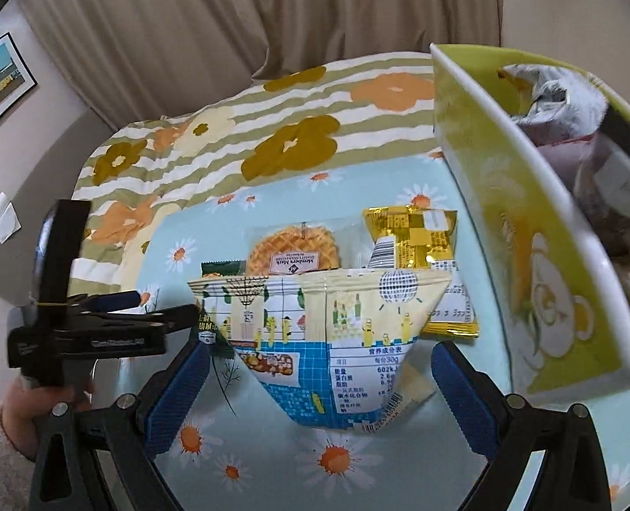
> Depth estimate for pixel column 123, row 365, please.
24.5 cm
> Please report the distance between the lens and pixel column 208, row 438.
18.7 cm
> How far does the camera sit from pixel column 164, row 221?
37.0 cm
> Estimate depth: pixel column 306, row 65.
105.1 cm
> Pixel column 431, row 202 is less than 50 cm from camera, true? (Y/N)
Y
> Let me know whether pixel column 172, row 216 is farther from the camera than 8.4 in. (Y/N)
Y
